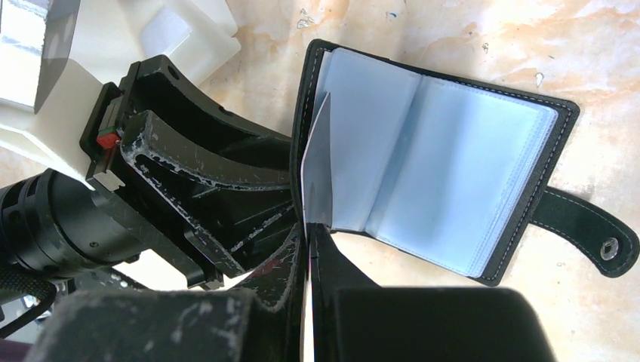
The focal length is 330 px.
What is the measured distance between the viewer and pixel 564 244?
0.548 feet

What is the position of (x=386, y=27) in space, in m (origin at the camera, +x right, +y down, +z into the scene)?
(0.038, -0.089, 0.186)

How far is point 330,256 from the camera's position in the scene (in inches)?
3.99

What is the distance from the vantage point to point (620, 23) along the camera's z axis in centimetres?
14.2

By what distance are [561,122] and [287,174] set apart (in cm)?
13.7

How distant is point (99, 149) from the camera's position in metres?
0.119

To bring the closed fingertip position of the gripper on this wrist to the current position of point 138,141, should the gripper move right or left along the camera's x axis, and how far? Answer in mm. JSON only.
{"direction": "left", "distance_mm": 58}

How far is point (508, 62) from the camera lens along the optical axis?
163 mm

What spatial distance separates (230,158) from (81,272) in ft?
0.304

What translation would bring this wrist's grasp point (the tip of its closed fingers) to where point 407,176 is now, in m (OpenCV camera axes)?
(0.052, -0.024, 0.030)

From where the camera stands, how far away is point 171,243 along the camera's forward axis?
0.145 metres

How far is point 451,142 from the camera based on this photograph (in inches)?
6.69

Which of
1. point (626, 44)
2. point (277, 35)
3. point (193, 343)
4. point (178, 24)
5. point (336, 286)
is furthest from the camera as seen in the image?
point (178, 24)

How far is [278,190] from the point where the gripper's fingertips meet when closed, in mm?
30

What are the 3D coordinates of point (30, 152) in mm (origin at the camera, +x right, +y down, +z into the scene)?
(-94, -10, 105)

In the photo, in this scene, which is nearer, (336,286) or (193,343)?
(193,343)

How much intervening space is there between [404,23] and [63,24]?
156 millimetres

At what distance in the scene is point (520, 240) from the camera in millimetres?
176

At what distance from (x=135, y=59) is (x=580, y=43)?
0.303 meters

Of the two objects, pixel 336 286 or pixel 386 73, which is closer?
pixel 336 286

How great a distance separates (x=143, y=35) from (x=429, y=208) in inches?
10.50

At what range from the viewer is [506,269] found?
18.2 cm

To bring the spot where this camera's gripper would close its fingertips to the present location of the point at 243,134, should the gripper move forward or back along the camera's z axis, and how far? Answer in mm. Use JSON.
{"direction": "forward", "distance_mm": 27}

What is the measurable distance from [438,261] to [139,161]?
158 mm

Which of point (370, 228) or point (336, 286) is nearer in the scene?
point (336, 286)

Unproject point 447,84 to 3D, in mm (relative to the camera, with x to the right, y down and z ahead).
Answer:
(66, -51, 167)

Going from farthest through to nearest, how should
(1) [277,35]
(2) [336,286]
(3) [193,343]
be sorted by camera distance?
(1) [277,35], (2) [336,286], (3) [193,343]
